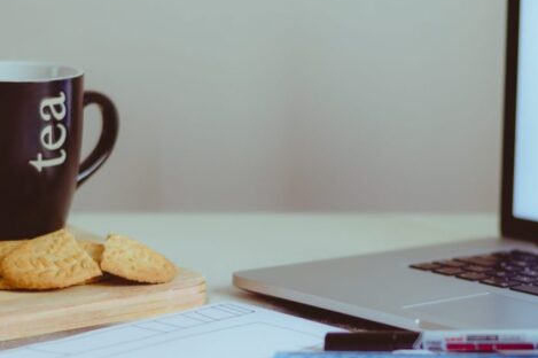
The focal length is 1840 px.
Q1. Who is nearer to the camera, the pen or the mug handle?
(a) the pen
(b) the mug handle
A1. a

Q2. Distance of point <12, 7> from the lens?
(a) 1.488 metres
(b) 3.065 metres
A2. a

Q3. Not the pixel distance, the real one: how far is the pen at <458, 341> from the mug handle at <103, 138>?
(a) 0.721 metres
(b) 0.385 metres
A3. b

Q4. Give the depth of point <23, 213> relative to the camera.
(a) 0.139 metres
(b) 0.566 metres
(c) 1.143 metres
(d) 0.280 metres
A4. c

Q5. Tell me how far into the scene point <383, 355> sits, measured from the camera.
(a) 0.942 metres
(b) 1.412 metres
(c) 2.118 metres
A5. a

